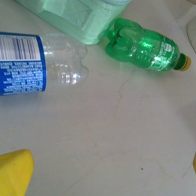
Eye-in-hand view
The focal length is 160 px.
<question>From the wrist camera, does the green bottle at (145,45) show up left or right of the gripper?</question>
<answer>right</answer>
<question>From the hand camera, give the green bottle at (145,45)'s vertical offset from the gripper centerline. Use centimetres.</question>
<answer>up by 4.0 cm</answer>
